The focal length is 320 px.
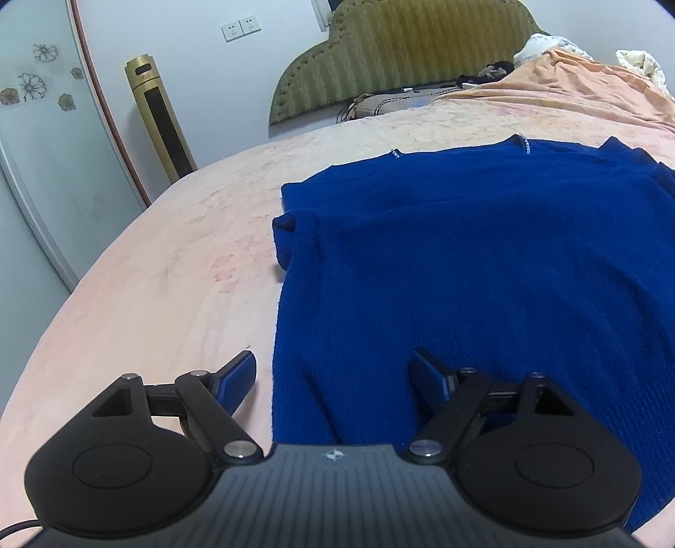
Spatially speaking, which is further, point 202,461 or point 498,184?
point 498,184

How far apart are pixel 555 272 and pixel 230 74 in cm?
151.7

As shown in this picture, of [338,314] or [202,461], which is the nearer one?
[202,461]

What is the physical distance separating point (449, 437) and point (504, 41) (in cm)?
210.1

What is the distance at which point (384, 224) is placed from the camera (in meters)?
0.213

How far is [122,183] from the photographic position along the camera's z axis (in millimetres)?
1183

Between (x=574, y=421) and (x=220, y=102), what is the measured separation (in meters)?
1.576

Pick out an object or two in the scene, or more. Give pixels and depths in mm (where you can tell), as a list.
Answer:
- dark blue knit sweater [485, 261]: 177 mm
- green padded headboard [422, 55]: 1259 mm
- gold tower fan [163, 122]: 1015 mm
- rumpled orange blanket [591, 80]

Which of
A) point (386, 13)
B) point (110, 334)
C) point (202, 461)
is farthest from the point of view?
point (386, 13)

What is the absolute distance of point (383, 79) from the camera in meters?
1.307

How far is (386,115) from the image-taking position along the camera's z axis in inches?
26.47

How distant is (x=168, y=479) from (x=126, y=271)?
0.390 metres

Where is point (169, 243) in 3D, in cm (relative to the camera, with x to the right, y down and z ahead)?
(-21.3, -4.8, 37.3)

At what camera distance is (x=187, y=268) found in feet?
0.982

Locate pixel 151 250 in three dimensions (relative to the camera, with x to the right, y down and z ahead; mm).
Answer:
(-246, -40, 376)

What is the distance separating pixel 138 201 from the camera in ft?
4.277

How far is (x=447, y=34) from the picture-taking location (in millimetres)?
1200

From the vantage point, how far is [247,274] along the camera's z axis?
0.260 meters
